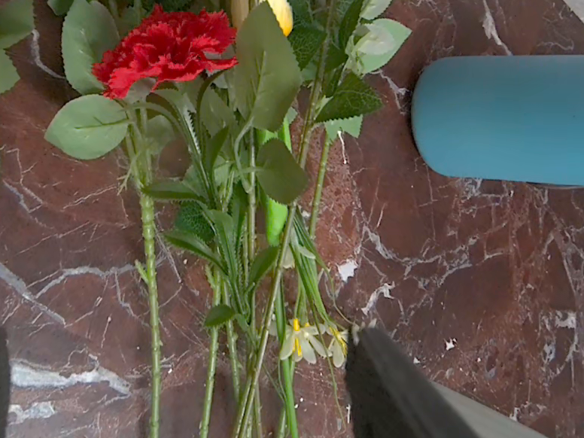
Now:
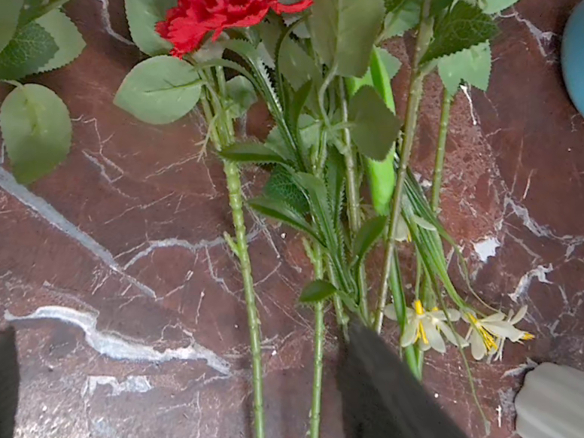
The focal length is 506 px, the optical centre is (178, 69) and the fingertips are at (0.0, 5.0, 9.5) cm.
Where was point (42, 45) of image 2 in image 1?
out of view
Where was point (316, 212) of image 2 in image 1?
[221, 243]
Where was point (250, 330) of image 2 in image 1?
[152, 352]
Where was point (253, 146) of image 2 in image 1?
[172, 184]
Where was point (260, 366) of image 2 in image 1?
[159, 384]
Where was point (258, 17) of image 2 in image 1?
[194, 75]
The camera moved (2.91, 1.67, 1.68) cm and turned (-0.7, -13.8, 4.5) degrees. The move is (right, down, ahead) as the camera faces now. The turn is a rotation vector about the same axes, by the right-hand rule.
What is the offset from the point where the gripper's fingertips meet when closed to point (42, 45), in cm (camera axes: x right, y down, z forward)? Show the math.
Same point in image 1: out of view, so can't triangulate
Depth ~ 24.6 cm
Right of the camera = (x - centre x) * depth / focal length = (42 - 178) * 24.6 / 506 = -6.6 cm
Down from the camera = (y - centre y) * depth / focal length = (45 - 69) * 24.6 / 506 = -1.2 cm
From the fingertips = (right, down, depth) - fingertips = (-6.6, -1.2, 24.6) - (0.0, 5.0, 9.5) = (-6.6, -6.2, 15.1) cm
Between the fingers? no
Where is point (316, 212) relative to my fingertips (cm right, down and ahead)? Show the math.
Same point in image 1: (221, 243)
Lens distortion: small
Corrected for the turn = (221, 243) rotated by (0.7, 13.8, -4.5) degrees = (363, 236)
Parallax in x = 363 - 316 = 47 px
Pixels from centre = 363 - 178 = 185 px
Depth = (focal length * move right - pixels from centre * move ahead) / parallax = (506 * 2.91 - 185 * 1.68) / 47 = (1472.46 - 310.8) / 47 = 1161.66 / 47 = 24.7 cm
Right of the camera ~ 6.7 cm
Down from the camera ~ 6.5 cm
From the fingertips = (right, down, depth) - fingertips = (6.7, 6.5, 24.7) - (0.0, 5.0, 9.5) = (6.7, 1.5, 15.2) cm
Between the fingers? no
